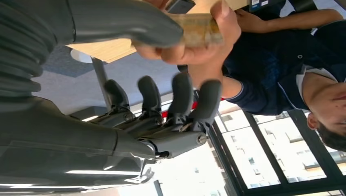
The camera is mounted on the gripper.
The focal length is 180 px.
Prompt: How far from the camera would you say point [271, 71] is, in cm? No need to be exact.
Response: 58 centimetres

